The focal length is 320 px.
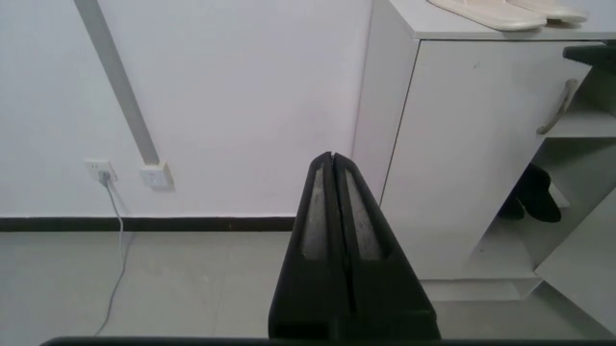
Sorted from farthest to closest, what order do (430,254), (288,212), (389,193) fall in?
(288,212) > (430,254) > (389,193)

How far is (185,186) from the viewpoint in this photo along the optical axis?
0.754 metres

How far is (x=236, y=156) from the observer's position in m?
0.702

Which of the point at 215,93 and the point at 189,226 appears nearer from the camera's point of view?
the point at 215,93

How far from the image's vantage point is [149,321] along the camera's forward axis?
2.262 ft

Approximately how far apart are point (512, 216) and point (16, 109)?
3.227 ft

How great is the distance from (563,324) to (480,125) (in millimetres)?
641

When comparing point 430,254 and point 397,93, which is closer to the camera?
point 397,93

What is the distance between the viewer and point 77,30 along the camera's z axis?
1.728ft

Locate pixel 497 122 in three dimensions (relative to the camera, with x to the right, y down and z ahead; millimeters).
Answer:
(248, -72, 402)

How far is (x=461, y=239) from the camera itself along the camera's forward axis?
568mm

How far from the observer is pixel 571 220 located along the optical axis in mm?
582

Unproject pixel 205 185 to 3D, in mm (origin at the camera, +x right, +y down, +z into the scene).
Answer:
(-243, 18, 752)

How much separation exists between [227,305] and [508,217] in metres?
0.618

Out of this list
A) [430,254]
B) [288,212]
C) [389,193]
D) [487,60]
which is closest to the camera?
[487,60]

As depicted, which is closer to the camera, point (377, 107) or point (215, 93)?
point (377, 107)

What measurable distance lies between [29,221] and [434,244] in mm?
989

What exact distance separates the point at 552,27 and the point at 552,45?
0.019m

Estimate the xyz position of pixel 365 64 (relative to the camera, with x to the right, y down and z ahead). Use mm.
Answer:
(107, -206, 567)

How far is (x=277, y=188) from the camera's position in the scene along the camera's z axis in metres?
0.771

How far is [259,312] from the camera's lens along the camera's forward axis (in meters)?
0.709

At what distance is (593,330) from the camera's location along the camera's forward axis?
71.3 centimetres

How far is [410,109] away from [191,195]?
1.913 feet
